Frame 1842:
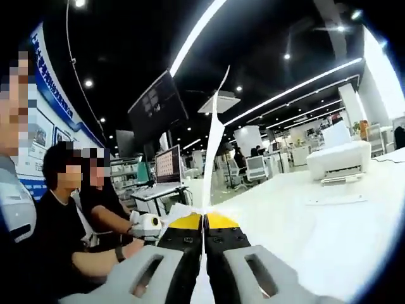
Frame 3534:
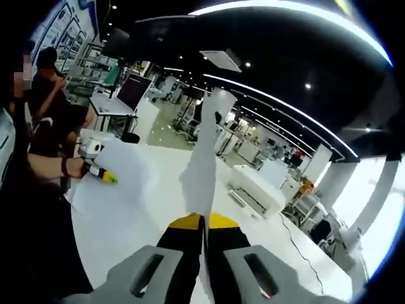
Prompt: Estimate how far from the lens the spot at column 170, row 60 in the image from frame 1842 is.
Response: 1.92 m

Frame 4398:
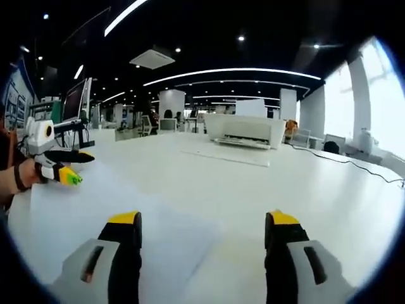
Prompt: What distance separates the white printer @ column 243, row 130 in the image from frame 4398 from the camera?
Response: 0.66 m

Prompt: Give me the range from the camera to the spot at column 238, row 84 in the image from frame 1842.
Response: 3.02 m

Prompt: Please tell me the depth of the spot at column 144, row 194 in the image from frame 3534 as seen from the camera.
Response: 0.45 m

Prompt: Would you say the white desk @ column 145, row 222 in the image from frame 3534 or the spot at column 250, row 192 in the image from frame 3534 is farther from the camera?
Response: the spot at column 250, row 192 in the image from frame 3534

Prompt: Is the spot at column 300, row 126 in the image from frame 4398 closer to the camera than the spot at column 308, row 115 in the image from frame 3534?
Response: no

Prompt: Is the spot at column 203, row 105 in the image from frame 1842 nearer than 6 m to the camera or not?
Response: yes

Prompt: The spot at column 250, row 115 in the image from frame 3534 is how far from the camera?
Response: 5.22 m

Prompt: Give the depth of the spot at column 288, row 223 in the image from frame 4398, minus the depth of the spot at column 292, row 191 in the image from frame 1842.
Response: -0.47 m

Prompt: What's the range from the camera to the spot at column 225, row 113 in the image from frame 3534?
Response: 5.28 m

